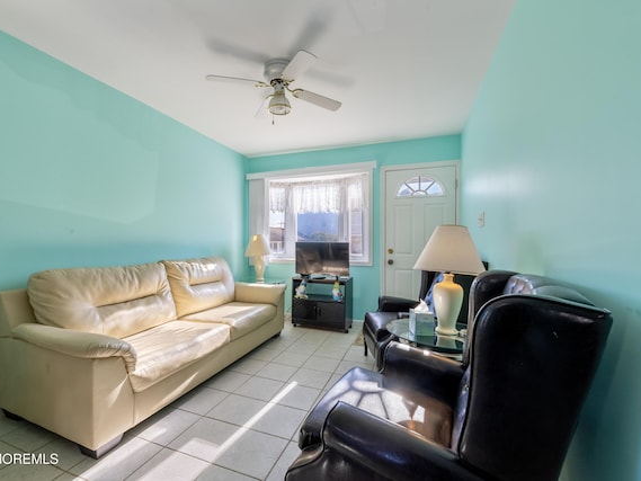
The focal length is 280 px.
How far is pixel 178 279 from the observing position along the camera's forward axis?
274 cm

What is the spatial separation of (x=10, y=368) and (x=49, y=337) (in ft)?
1.66

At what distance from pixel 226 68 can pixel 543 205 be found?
7.56 ft

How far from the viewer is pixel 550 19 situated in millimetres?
1246

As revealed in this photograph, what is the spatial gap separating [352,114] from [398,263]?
78.5 inches

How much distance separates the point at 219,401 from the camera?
204 cm

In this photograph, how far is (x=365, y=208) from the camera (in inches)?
159

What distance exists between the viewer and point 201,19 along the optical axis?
1709 mm

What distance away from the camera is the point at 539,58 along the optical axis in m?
1.35

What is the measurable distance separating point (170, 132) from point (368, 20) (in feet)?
7.87

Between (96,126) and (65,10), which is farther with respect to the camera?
(96,126)

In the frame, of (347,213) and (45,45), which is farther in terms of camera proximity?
(347,213)

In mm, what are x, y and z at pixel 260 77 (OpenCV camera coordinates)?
(-515, -1389, 2355)

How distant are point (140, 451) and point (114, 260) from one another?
1.64 m

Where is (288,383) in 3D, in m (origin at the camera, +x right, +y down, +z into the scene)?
(-0.27, 1.19, 2.30)

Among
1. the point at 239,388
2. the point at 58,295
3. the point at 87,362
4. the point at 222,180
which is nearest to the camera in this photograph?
the point at 87,362

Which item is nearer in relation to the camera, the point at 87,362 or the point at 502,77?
the point at 87,362

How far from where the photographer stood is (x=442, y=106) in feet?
9.66

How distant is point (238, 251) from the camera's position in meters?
4.35

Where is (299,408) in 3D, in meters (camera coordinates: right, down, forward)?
(-0.16, 1.19, 1.98)

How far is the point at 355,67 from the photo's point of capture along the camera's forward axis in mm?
2239

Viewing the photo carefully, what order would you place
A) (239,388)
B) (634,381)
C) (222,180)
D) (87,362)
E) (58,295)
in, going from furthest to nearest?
(222,180), (239,388), (58,295), (87,362), (634,381)

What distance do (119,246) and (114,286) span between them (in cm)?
56
